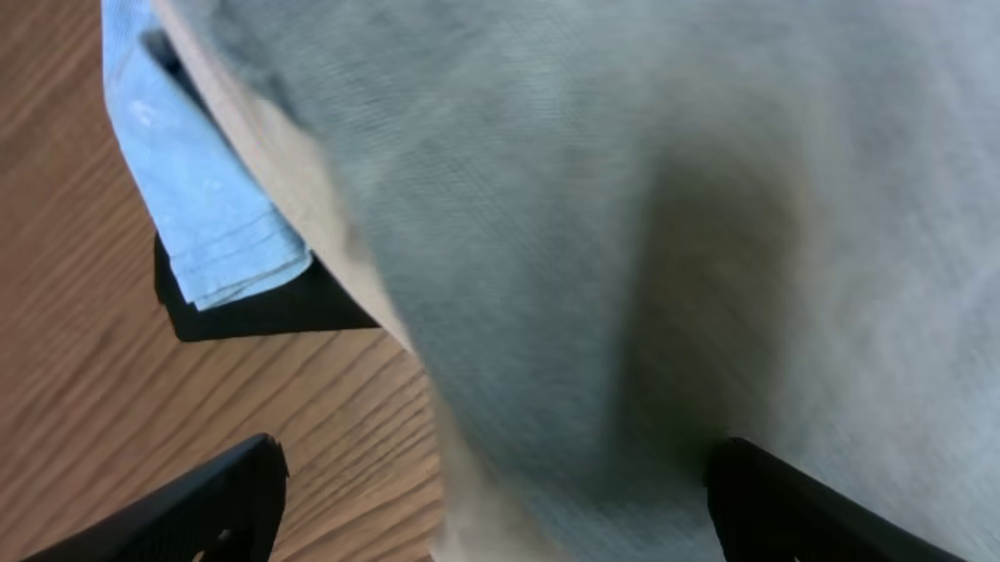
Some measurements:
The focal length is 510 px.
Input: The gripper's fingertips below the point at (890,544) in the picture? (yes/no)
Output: No.
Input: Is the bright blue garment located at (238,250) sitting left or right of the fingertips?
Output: left
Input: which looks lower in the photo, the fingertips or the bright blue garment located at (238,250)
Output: The fingertips.
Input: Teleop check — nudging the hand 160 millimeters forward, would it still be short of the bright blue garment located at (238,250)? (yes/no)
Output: No.
